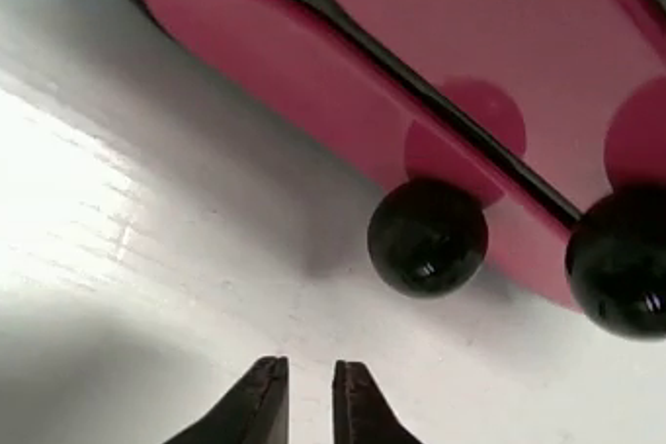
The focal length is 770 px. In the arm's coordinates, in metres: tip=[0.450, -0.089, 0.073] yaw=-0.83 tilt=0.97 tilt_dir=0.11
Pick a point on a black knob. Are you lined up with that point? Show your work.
Black knob: pixel (649, 259)
Where the gripper would land, going straight down: (168, 331)
Offset right in the image: about 0.044 m
Offset up in the image: about 0.023 m
Image right, in the arm's axes = (cos(yaw), sin(yaw)) = (cos(-0.83), sin(-0.83)) = (0.675, -0.738)
Image up, in the arm's axes = (-sin(yaw), cos(yaw)) = (0.738, 0.675)
Move = offset right * image right + offset up * image up = 0.044 * (0.675, -0.738) + 0.023 * (0.738, 0.675) = (0.047, -0.017) m
Target = tip + move = (0.450, -0.089) + (0.047, -0.017) = (0.497, -0.106) m
Distance to move = sqrt(0.047^2 + (-0.017)^2) = 0.050 m
Lined up (within 0.02 m)? 0.050 >= 0.02, so no
